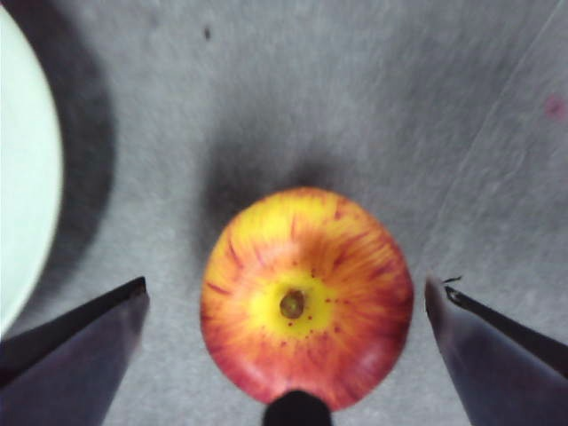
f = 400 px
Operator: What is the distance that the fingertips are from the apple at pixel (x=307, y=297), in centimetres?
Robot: About 1.5 centimeters from the apple at pixel (x=307, y=297).
